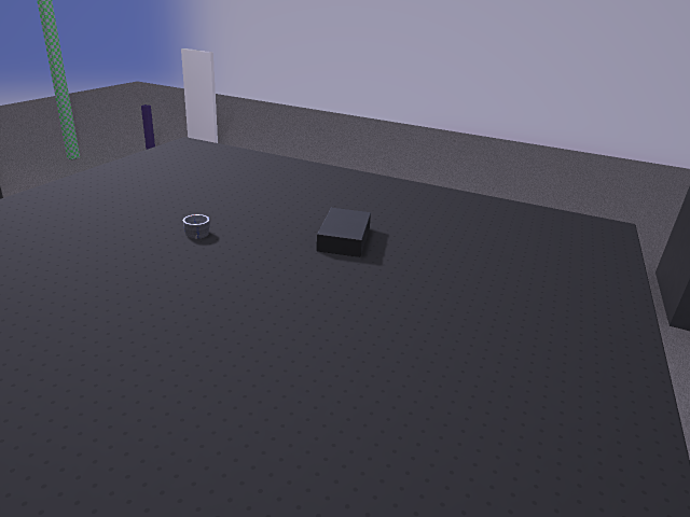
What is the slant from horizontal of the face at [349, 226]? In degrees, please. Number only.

0

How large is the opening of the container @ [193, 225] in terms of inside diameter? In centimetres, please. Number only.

3

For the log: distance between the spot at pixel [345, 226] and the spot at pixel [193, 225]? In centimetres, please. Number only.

18

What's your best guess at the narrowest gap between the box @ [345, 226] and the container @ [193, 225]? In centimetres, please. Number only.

13

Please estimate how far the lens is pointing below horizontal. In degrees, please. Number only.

28

